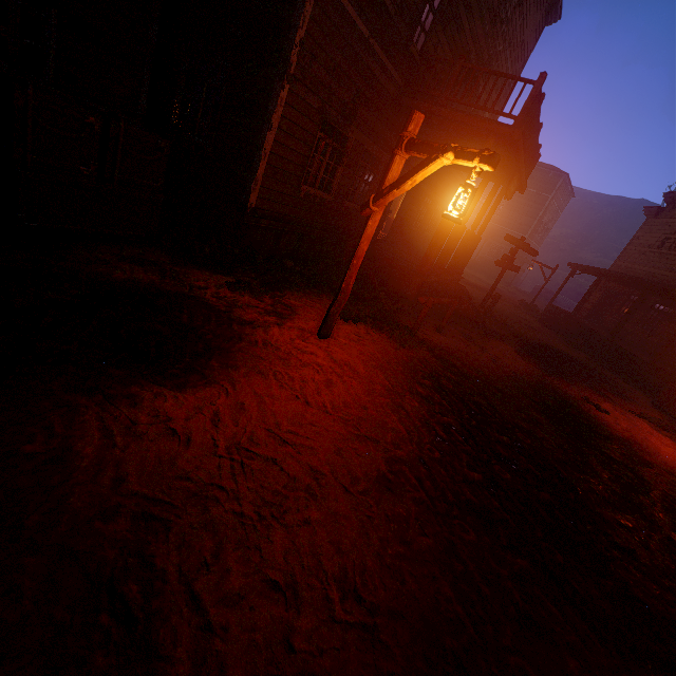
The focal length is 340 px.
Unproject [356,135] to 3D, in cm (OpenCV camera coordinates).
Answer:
(45, -494, 826)

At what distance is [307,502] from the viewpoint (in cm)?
268

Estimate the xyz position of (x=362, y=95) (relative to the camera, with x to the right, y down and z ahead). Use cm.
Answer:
(57, -553, 771)

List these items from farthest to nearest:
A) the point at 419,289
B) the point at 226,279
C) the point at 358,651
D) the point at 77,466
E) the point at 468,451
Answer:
the point at 419,289 → the point at 226,279 → the point at 468,451 → the point at 77,466 → the point at 358,651

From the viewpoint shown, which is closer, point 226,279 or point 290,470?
point 290,470

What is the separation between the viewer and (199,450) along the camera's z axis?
8.90ft

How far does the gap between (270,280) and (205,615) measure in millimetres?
5967

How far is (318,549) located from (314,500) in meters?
0.41

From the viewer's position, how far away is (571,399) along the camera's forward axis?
8.21 metres

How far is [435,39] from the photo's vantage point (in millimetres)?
8820

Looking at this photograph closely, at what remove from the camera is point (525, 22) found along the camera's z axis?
12.9 m

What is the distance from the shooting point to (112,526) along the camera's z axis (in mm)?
2006

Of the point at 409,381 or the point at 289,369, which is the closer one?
the point at 289,369

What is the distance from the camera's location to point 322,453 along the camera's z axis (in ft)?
10.6

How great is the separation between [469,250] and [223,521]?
13.7 m

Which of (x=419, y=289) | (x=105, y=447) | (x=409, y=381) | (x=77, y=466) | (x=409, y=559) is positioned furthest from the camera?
(x=419, y=289)

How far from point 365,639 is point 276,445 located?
1539mm

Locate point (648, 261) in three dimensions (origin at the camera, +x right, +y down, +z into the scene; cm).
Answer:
(1694, -418, 1847)

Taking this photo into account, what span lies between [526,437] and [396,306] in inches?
172

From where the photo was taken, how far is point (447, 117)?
8.27 meters

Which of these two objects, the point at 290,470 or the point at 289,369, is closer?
the point at 290,470

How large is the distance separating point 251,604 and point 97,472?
4.31 feet

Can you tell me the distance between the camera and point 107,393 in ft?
9.30
